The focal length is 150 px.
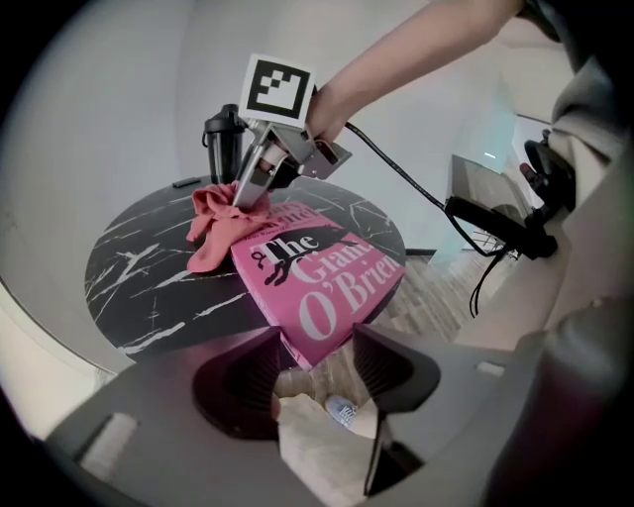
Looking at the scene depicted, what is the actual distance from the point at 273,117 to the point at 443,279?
190.9 centimetres

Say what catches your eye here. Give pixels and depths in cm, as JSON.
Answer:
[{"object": "cloth", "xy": [210, 225], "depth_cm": 17.9}, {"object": "black bottle", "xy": [222, 139], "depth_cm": 23.2}]

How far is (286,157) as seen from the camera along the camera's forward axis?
16.7 centimetres

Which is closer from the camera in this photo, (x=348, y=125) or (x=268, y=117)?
(x=268, y=117)

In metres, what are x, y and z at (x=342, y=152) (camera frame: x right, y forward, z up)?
(0.037, 0.188, 0.146)

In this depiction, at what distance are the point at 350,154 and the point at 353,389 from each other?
938mm

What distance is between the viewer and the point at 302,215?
252 millimetres

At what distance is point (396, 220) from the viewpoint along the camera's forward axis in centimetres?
123.3

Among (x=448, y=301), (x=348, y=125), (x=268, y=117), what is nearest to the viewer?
(x=268, y=117)

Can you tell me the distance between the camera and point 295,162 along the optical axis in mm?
186

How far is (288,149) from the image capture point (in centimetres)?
13.9

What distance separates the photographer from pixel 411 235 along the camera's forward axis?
4.497ft

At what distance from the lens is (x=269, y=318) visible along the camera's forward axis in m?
0.112

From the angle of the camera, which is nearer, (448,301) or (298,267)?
(298,267)

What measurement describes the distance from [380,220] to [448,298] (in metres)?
1.421

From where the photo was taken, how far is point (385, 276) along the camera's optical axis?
0.161m

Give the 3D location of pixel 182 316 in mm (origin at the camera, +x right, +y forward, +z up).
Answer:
(-134, 114, -63)

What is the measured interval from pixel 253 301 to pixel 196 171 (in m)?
1.080
